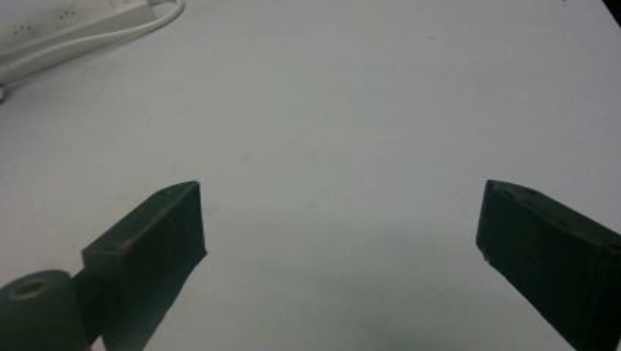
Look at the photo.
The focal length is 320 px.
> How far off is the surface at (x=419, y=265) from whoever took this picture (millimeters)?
around 143 millimeters
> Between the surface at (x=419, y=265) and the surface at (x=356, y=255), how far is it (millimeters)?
around 28 millimeters
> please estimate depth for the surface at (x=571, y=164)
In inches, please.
around 6.6 inches
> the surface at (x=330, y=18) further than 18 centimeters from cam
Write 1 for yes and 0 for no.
1
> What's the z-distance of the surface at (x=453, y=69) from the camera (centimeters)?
around 23.4 centimeters
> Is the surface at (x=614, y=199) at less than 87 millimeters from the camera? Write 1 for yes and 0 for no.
0
